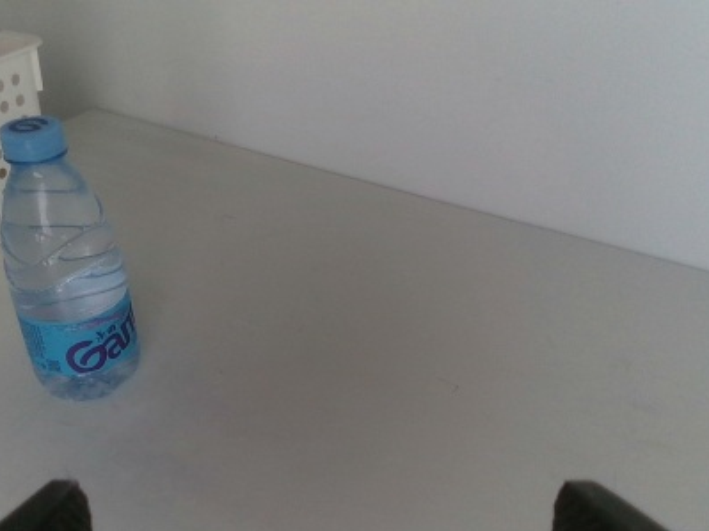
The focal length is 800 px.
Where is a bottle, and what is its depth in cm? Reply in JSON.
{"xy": [63, 265], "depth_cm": 43.1}
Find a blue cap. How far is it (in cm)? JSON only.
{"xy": [32, 134], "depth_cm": 39.6}
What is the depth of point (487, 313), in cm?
54.7
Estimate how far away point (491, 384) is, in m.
0.48
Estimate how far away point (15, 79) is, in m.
0.59
